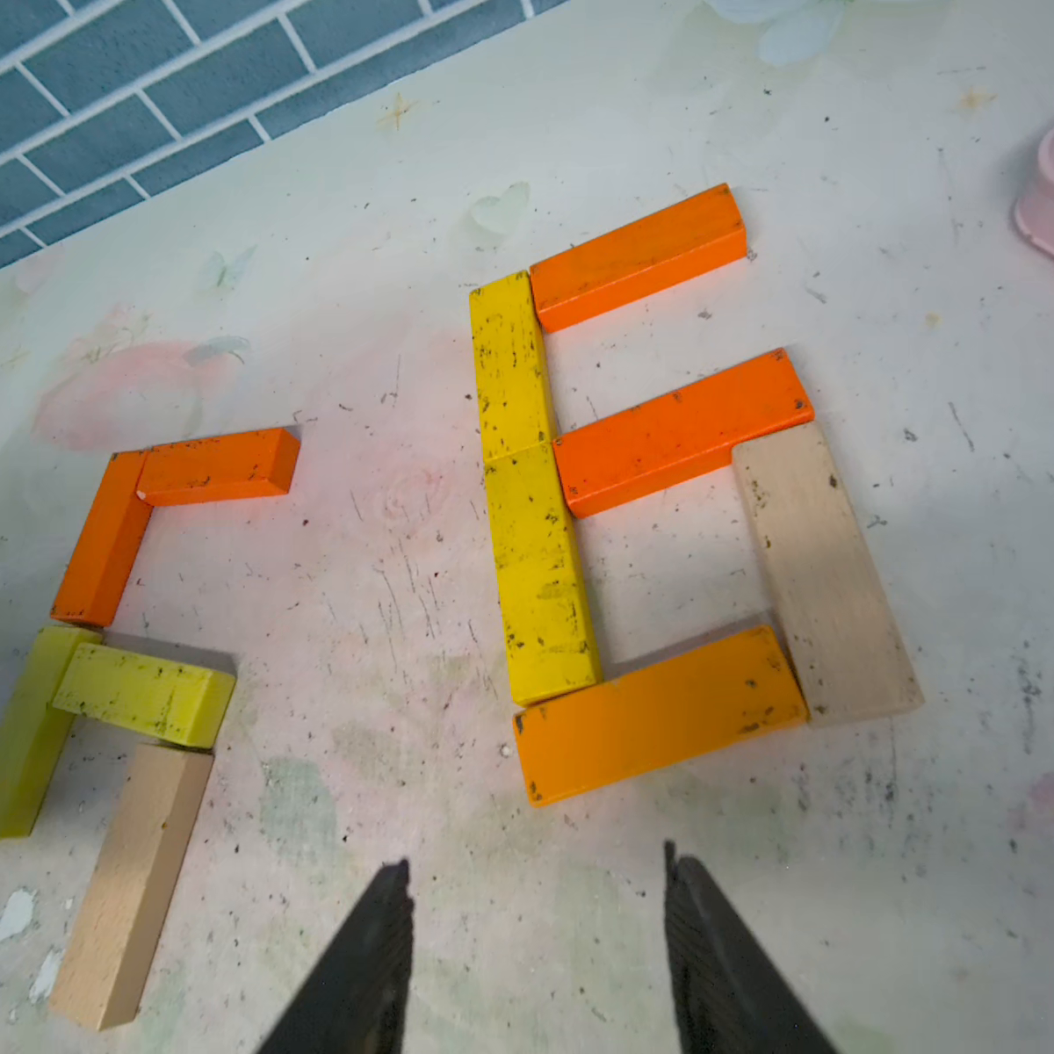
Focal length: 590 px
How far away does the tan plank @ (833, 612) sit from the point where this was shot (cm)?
17.6 cm
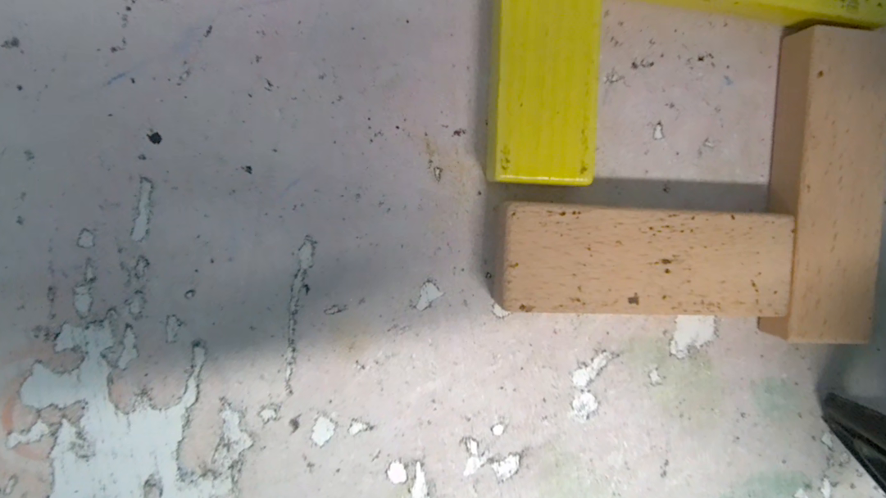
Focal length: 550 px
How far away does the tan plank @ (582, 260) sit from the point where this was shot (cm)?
15.6 cm
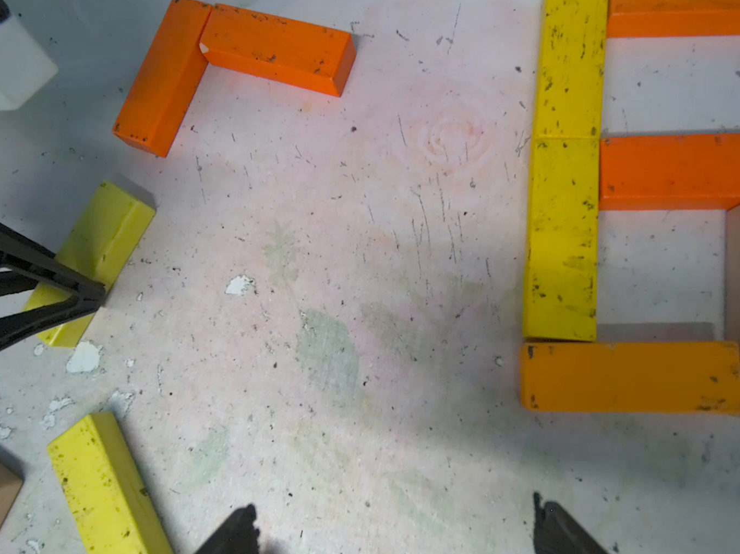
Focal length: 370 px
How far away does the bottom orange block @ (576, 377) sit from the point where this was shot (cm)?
16.1 cm
